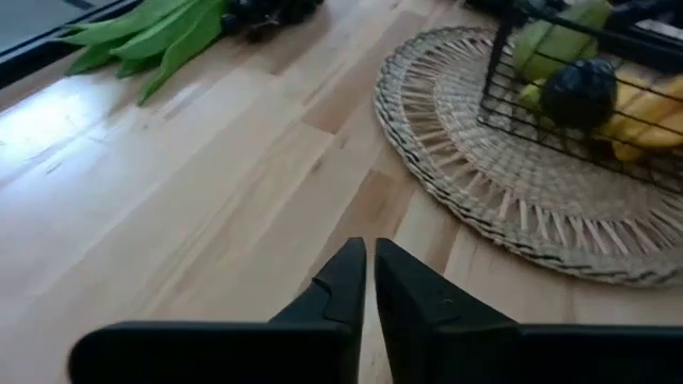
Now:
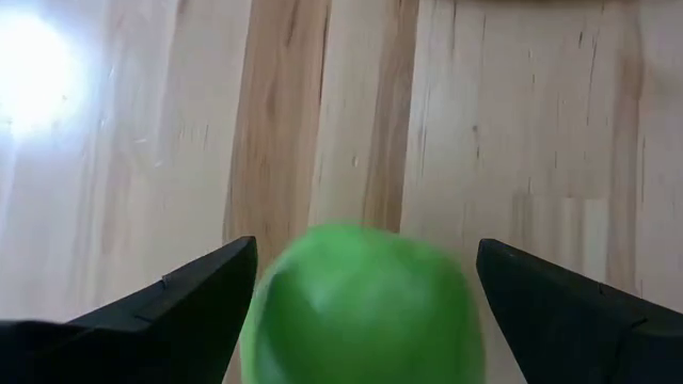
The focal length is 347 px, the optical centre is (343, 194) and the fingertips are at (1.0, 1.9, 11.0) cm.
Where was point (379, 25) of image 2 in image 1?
[431, 235]
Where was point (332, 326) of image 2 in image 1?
out of view
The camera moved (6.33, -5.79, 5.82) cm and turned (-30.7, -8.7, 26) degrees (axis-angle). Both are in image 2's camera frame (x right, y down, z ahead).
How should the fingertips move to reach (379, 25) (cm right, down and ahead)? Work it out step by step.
Match in image 1: (431, 235)
Lens distortion: small
With the camera's turn undone = (431, 235) rotated by (30.7, 8.7, -26) degrees = (468, -24)
Disparity in x = 468 - 379 = 89 px
Pixels from centre = 468 - 343 = 125 px
Depth = (focal length · move right - pixels from centre · move ahead) / disparity = (347 · 6.33 - 125 · 5.82) / 89 = (2196.51 - 727.5) / 89 = 1469.01 / 89 = 16.5 cm
Right of the camera = (x - centre x) · depth / focal length = (379 - 343) · 16.5 / 347 = 1.7 cm
Down from the camera = (y - centre y) · depth / focal length = (25 - 194) · 16.5 / 347 = -8.0 cm
Offset = (right, down, depth) - fingertips = (1.7, -8.0, 16.5) - (1.0, 1.9, 11.0) = (0.7, -9.9, 5.5) cm
Between the fingers? no
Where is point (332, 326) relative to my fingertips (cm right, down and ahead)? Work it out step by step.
Match in image 1: out of view, so can't triangulate
Depth by eye ≈ 11.0 cm
Right of the camera = (x - centre x) · depth / focal length = (332 - 343) · 11.0 / 347 = -0.3 cm
Down from the camera = (y - centre y) · depth / focal length = (326 - 194) · 11.0 / 347 = 4.2 cm
Offset = (right, down, depth) - fingertips = (-0.3, 4.2, 11.0) - (1.0, 1.9, 11.0) = (-1.3, 2.3, 0.0) cm
Between the fingers? no
